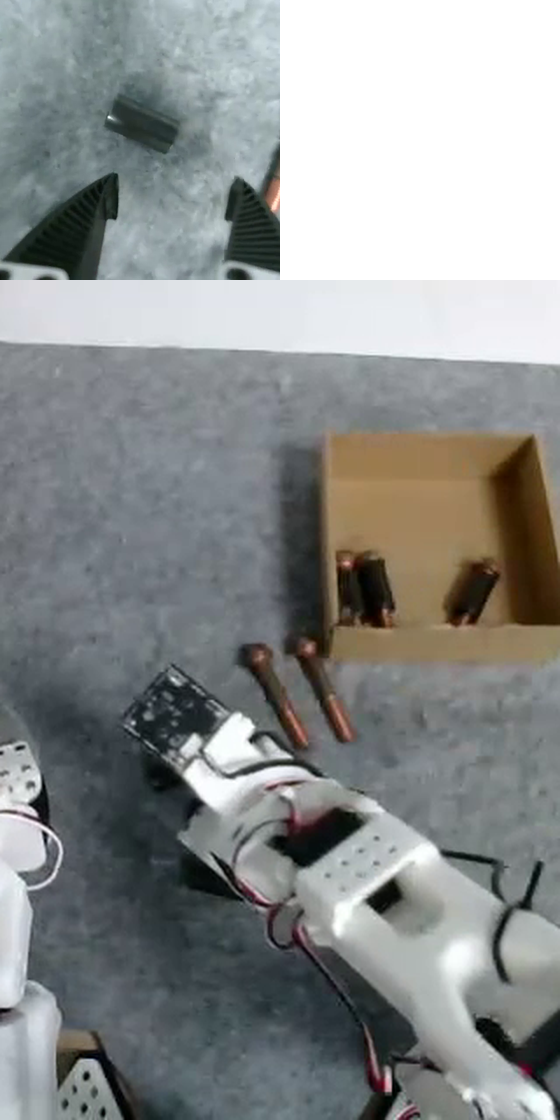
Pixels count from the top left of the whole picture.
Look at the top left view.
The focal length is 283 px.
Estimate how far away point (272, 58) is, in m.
0.171
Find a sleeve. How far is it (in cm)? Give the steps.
Position in the image: (140, 124)
Opposite edges: (110, 109), (174, 139)
Size in the image = sqrt((174 - 110)^2 + (139 - 109)^2) = 71 px
Physical size: about 3.5 cm
Depth = focal length * physical size / size in the image = 283 * 3.5 / 71 = 14.0 cm
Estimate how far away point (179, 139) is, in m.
0.154
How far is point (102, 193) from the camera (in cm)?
11.1
